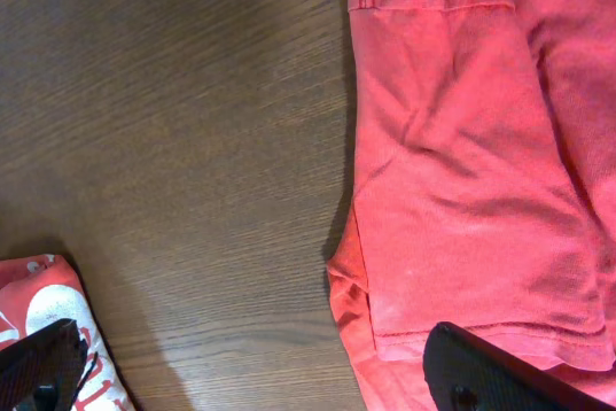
How much farther forward along the gripper's axis is the red cloth at (x=482, y=243) than the fingertips? 3.7 in
Compared with the jaws, is the red cloth at (x=482, y=243) on the left or the right? Right
